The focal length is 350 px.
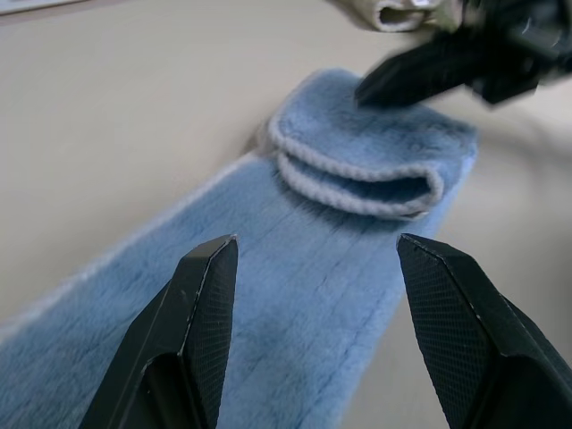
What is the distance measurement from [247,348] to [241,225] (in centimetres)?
6.2

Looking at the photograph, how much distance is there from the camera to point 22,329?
12.5cm

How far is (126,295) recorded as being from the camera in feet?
0.446

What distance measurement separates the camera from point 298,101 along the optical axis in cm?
22.1

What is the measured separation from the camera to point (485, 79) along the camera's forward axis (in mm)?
186

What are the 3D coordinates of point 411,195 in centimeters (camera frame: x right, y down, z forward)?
(6.1, -1.0, 17.1)

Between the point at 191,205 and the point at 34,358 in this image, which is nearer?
the point at 34,358

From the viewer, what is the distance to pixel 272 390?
4.66 inches

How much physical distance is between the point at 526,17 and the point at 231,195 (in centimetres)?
16.5

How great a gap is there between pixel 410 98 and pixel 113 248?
0.558 ft

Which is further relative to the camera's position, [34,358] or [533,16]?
[533,16]

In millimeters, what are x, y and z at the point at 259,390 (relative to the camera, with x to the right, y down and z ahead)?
(-9, 59, 118)

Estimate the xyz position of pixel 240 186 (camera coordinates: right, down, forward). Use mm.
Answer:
(-25, -16, 192)

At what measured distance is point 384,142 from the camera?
7.67 inches

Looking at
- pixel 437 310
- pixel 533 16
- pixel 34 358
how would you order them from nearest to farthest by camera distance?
pixel 437 310
pixel 34 358
pixel 533 16

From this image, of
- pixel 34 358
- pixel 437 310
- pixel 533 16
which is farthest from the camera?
pixel 533 16

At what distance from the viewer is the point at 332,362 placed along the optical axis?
12.8 centimetres

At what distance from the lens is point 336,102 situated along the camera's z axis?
220mm

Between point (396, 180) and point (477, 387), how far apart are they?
0.417 feet

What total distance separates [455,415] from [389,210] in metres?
0.110

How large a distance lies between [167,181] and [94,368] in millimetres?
106

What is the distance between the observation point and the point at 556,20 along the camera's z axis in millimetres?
159

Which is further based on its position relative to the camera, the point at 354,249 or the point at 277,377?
the point at 354,249
